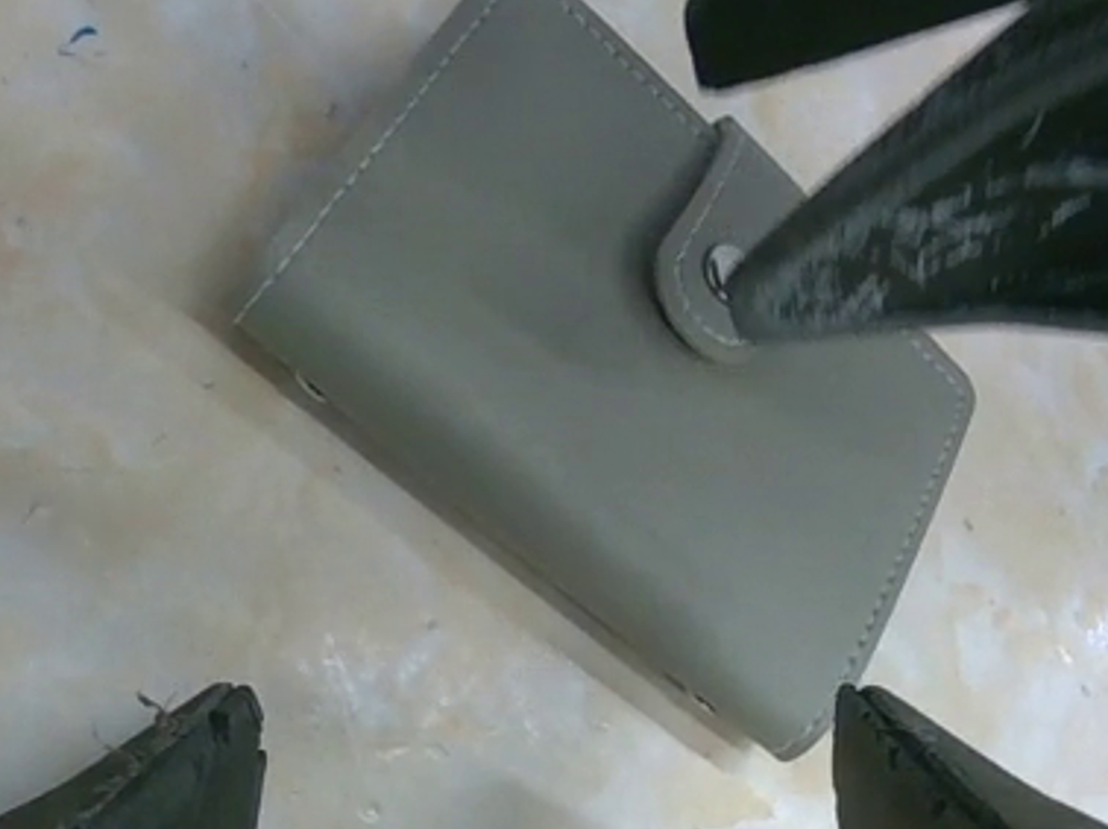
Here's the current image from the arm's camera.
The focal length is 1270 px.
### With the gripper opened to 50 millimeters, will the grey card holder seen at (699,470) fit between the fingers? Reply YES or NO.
NO

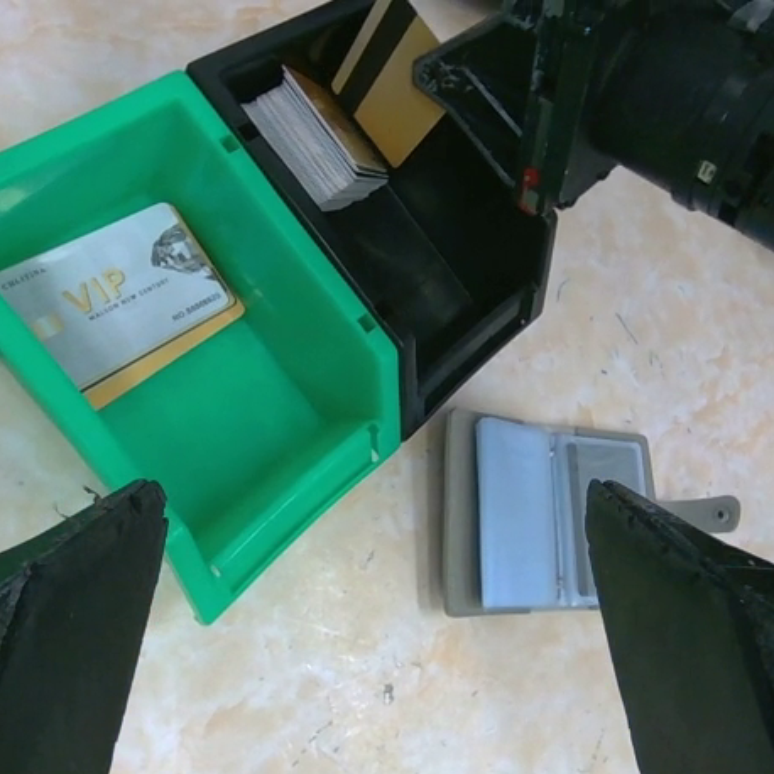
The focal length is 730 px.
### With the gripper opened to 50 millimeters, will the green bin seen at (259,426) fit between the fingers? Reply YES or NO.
NO

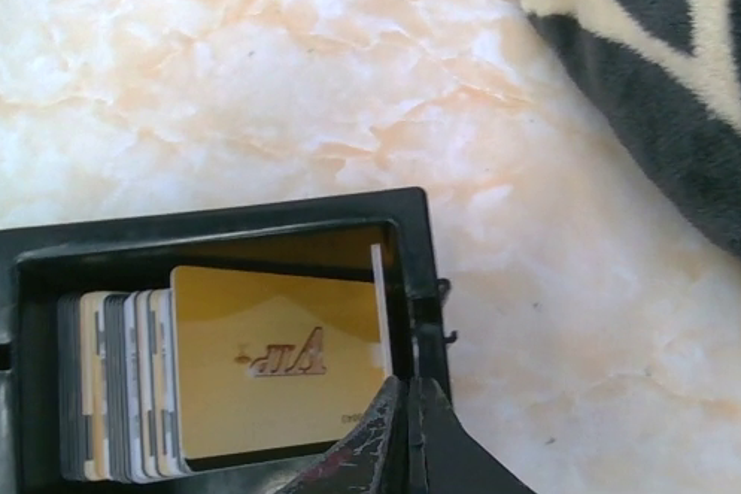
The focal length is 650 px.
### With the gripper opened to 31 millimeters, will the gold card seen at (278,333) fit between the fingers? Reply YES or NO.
NO

